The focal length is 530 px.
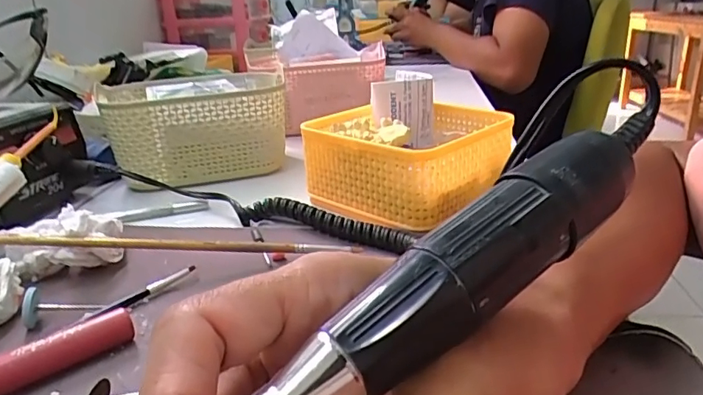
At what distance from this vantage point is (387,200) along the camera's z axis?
0.371 m

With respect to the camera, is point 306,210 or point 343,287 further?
point 306,210

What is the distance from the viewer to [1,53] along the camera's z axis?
1.909 feet

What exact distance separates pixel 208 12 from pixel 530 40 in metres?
0.650

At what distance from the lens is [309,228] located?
1.229ft

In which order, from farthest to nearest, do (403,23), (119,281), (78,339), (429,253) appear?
(403,23)
(119,281)
(78,339)
(429,253)

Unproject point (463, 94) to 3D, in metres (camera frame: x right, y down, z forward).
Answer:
(0.232, -0.213, 1.086)

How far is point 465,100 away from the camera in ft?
3.626

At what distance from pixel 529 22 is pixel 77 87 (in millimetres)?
834

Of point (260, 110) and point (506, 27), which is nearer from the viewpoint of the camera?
point (260, 110)

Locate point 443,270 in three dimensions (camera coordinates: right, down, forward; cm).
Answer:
(2.2, 1.8, 12.6)

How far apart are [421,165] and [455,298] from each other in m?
0.226

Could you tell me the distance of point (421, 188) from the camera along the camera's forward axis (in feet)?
1.161

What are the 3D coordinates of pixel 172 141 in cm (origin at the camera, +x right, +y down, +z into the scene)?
(-15.7, -5.0, 46.2)

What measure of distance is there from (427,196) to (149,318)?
18.8 cm

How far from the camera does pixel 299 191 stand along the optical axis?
0.516 meters

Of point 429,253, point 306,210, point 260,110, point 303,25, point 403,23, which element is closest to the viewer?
point 429,253

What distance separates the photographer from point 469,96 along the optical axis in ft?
3.580

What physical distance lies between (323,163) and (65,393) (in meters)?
0.231

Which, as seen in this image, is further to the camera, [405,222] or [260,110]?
[260,110]

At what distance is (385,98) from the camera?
45.7 cm

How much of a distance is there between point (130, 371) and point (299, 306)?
156mm

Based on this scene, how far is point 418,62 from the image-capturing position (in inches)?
49.51
